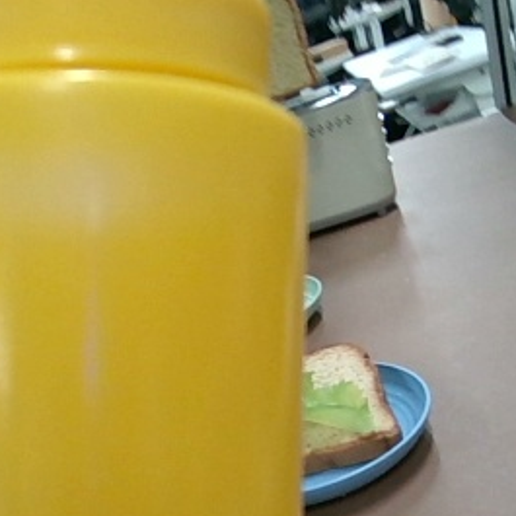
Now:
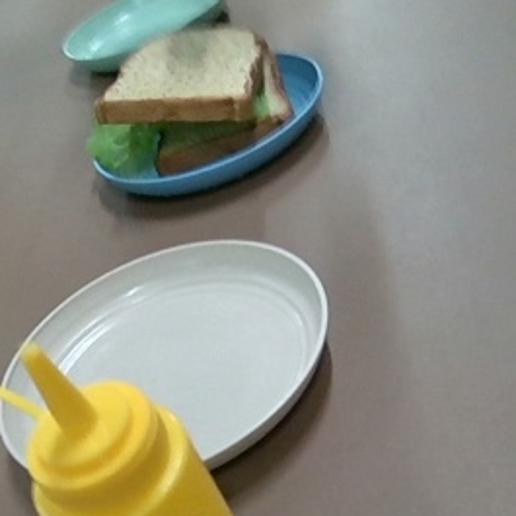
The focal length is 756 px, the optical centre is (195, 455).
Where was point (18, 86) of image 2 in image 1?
hidden
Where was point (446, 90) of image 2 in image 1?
out of view
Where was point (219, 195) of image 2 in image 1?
[319, 514]
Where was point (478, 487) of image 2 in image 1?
out of view
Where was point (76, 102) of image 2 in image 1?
hidden
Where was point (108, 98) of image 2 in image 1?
hidden
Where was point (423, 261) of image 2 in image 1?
out of view
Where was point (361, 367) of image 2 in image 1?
out of view
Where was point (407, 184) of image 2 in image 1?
out of view
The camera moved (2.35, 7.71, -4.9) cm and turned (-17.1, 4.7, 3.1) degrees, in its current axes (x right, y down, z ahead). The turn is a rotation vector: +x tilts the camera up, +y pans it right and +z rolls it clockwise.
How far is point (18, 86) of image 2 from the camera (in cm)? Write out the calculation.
Match in image 1: hidden, so can't triangulate
Depth by eye ~ 91.2 cm
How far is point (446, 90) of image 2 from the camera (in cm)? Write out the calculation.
Match in image 1: out of view, so can't triangulate
Depth by eye ~ 56.4 cm
